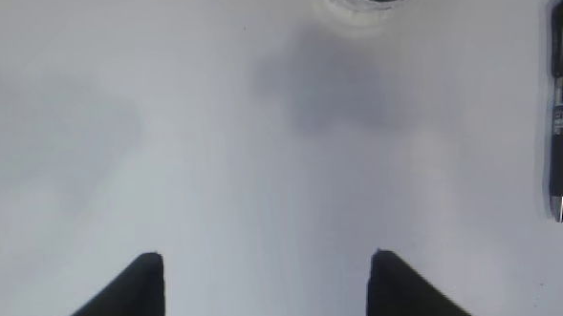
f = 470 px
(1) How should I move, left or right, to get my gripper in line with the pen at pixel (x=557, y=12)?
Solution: Right.
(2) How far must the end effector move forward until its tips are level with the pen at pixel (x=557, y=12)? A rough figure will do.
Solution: 19 cm.
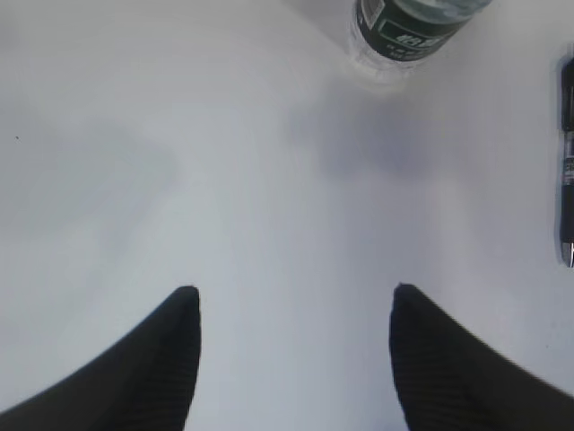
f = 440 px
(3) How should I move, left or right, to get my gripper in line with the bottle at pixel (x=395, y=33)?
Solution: Right.
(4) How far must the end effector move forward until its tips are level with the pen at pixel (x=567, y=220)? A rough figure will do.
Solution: 16 cm.
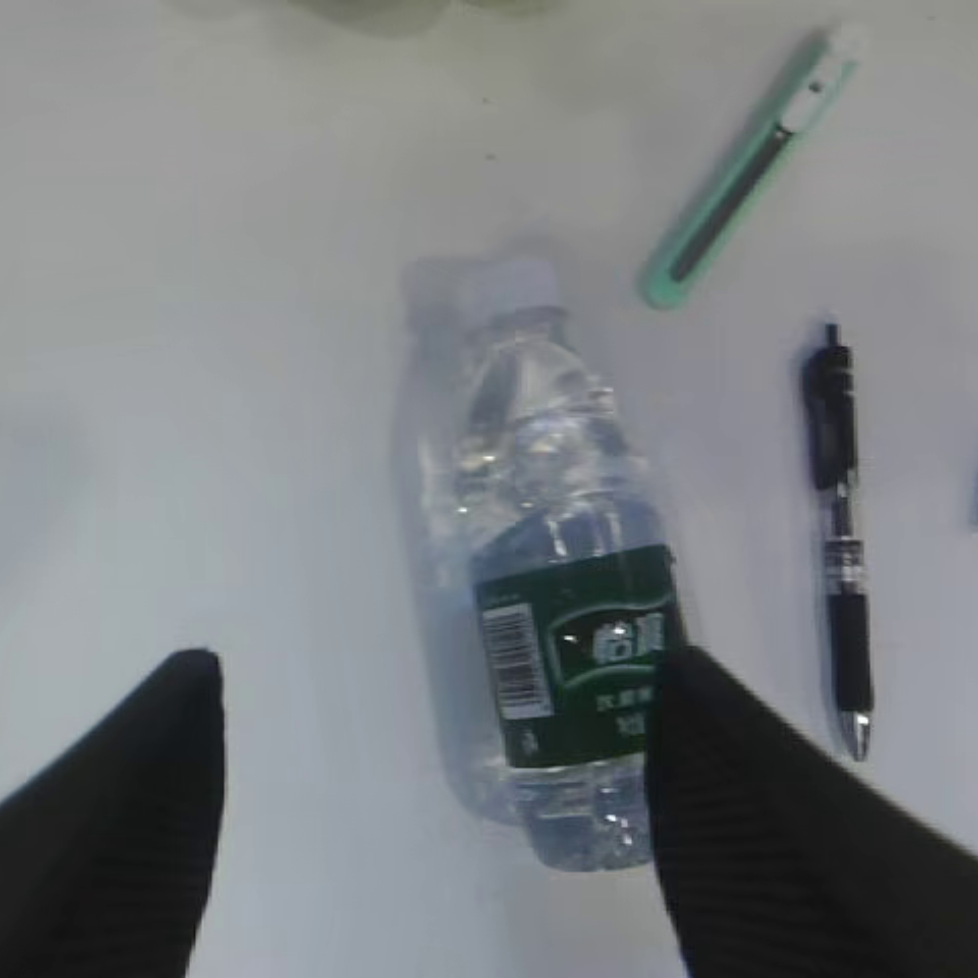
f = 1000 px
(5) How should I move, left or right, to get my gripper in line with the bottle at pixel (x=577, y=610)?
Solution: Right.
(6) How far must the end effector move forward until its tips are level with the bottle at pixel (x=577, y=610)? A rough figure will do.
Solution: 14 cm.
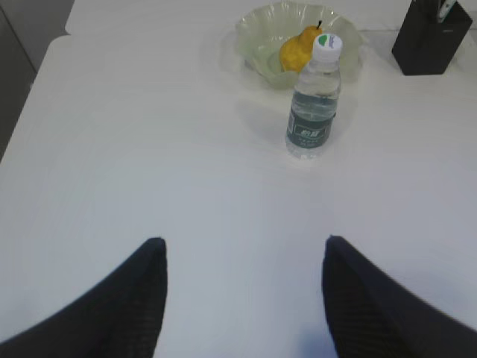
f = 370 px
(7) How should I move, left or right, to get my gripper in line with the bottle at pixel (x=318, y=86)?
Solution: Right.
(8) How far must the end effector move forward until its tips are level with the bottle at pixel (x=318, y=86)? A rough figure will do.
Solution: 33 cm.
